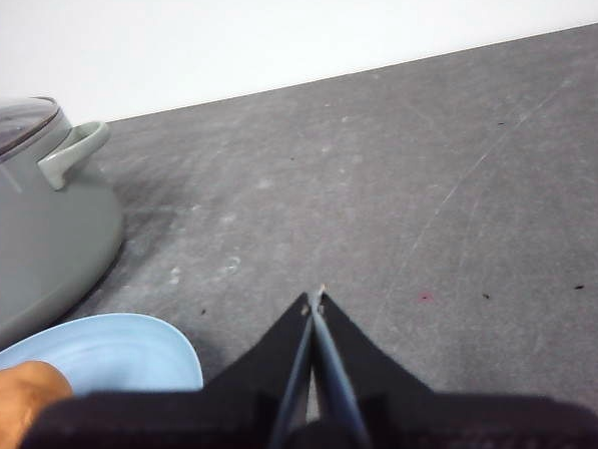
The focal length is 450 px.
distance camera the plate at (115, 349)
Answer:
31.3 centimeters
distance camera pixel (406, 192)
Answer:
39.3 centimeters
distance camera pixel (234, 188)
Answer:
48.7 centimeters
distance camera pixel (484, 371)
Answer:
23.6 centimeters
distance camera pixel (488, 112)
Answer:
48.3 centimeters
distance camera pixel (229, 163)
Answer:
54.5 centimeters
